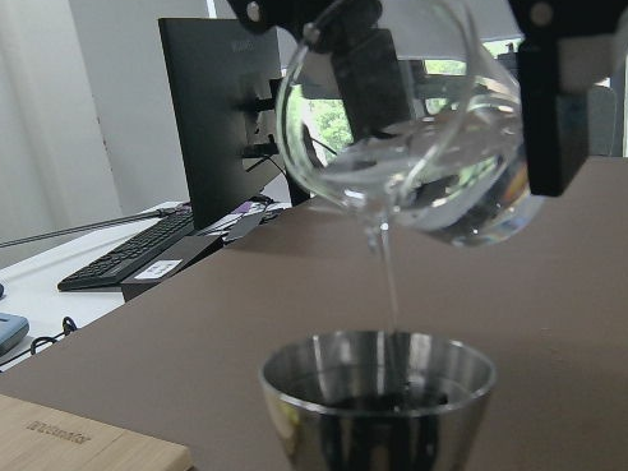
<question>What's the length of the vector from the thin stream near (x=388, y=285) to pixel (x=432, y=358), in centimetres? Format: JSON</question>
<answer>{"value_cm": 58}</answer>
<question>What's the length of the vector from the steel jigger near (x=378, y=435) to pixel (x=13, y=120), in centimetres? Format: JSON</question>
<answer>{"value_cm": 264}</answer>
<question>What's the length of the vector from pixel (x=421, y=3) to pixel (x=292, y=252), in centimetres? Format: JSON</question>
<answer>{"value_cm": 76}</answer>
<question>What's the length of the vector from pixel (x=484, y=343) to pixel (x=619, y=220), in centimetres? Format: JSON</question>
<answer>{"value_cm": 39}</answer>
<question>What's the depth to the thin stream near (x=388, y=285), in centimetres? Format: JSON</question>
<answer>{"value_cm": 70}</answer>
<question>Do you think the steel jigger near (x=378, y=435) or pixel (x=421, y=3) is closer to the camera? Format: JSON</question>
<answer>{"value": "steel jigger near (x=378, y=435)"}</answer>
<question>camera to pixel (x=484, y=343) distance pls
In centimetres, please. Format: JSON</question>
<answer>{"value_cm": 55}</answer>
